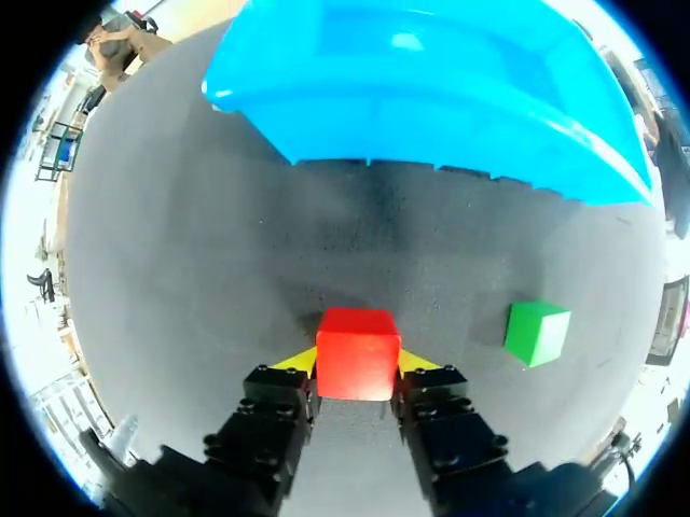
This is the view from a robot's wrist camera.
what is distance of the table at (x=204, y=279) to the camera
0.110 metres

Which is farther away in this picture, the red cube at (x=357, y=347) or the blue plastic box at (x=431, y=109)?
the red cube

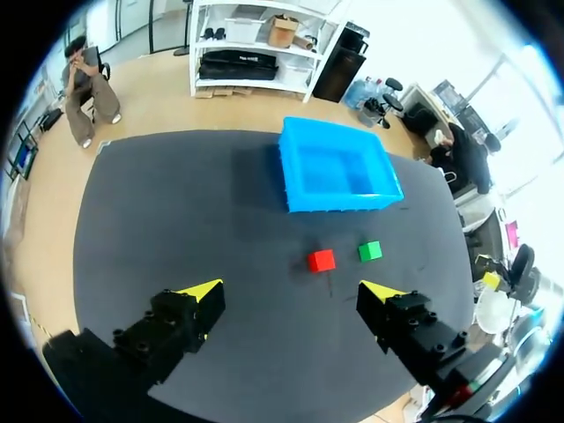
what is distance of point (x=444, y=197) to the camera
0.527 metres

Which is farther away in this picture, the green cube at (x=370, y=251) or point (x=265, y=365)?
the green cube at (x=370, y=251)

